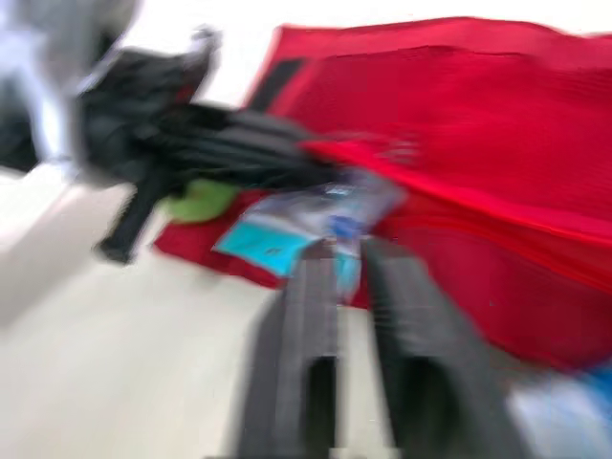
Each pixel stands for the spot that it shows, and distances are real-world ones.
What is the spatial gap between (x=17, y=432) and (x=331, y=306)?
18.3 centimetres

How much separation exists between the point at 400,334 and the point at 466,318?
1.4 cm

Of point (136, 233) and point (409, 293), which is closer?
point (409, 293)

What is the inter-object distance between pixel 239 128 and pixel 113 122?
5.0cm

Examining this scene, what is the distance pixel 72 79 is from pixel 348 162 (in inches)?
4.36

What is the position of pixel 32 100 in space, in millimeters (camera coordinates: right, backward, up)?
(-103, -138, 49)

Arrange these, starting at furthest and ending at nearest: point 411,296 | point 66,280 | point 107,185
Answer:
point 66,280
point 107,185
point 411,296

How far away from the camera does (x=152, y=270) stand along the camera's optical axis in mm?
196

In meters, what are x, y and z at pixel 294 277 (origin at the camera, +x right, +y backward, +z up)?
(-0.003, -0.072, -0.009)

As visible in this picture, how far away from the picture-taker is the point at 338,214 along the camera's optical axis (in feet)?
0.49

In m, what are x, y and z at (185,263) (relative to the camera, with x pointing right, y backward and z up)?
(-0.063, -0.193, -0.017)

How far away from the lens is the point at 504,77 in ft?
0.60

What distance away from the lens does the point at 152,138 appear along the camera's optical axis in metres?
0.15

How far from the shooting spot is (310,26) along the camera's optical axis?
269mm

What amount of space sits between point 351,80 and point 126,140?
0.436 ft

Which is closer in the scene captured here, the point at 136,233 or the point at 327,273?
the point at 327,273

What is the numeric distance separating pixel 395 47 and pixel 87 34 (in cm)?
16.4

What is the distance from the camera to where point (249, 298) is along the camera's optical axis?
0.565ft

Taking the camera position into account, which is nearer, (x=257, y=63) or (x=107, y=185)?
(x=107, y=185)

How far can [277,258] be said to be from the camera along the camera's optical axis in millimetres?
150

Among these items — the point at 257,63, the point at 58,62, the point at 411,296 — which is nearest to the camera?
the point at 411,296

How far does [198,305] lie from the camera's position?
17.7cm

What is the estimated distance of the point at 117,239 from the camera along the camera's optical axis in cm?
14.7
